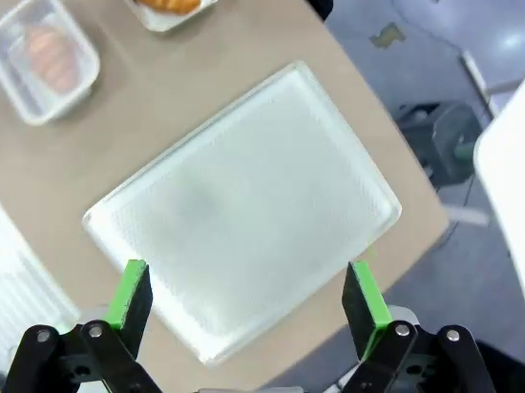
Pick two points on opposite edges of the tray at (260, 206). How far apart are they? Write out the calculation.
Real size ≈ 30.7 cm
Opposite edges: (188, 136), (307, 297)
Size in the image = sqrt((307 - 188)^2 + (297 - 136)^2) = 200 px
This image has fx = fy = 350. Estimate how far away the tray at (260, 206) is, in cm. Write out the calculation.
Distance from the camera = focal length * real size / size in the image = 350 * 30.7 / 200 = 53.7 cm
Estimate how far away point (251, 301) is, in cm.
50.6
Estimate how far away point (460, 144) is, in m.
1.056
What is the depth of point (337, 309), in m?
0.529
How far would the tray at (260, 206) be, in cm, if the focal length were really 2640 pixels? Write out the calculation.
Distance from the camera = focal length * real size / size in the image = 2640 * 30.7 / 200 = 405.2 cm
